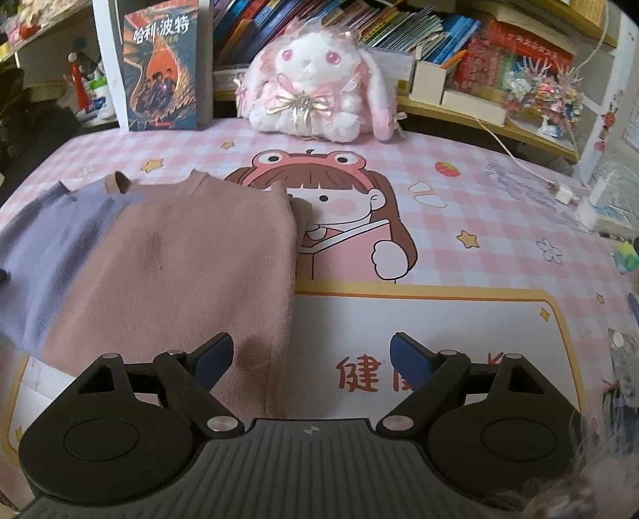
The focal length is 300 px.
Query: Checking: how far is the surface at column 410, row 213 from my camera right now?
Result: 29.4 centimetres or so.
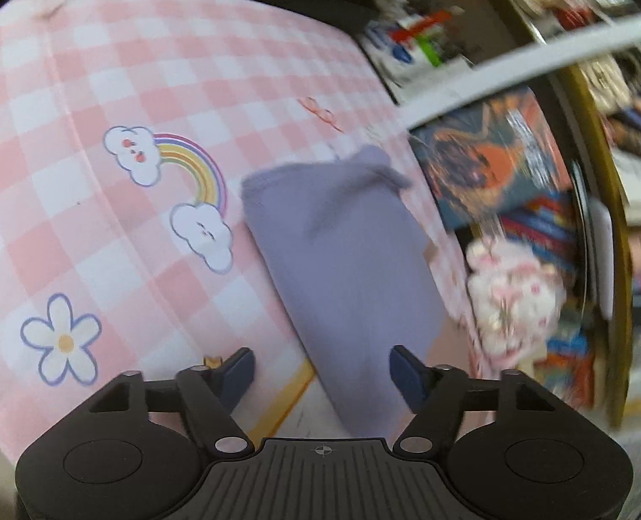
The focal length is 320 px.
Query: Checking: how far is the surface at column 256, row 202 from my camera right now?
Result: 18.9 centimetres or so.
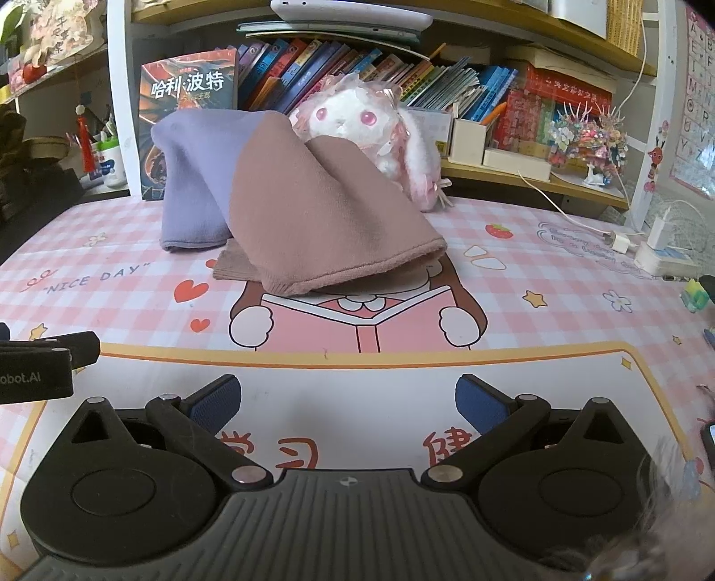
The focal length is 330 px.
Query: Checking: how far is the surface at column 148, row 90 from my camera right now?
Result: 37.1 centimetres or so.
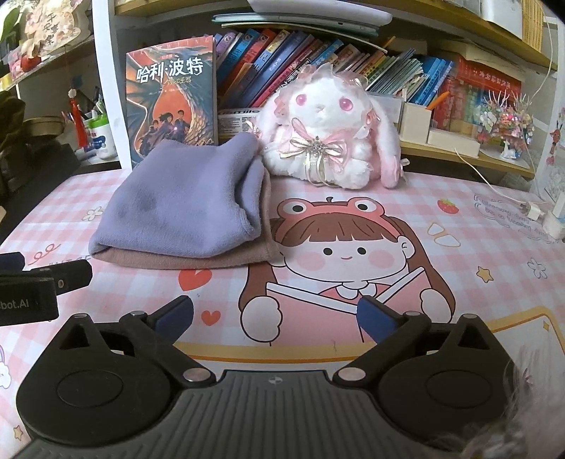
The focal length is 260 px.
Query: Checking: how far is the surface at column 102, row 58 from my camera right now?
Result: 31.2 centimetres or so.
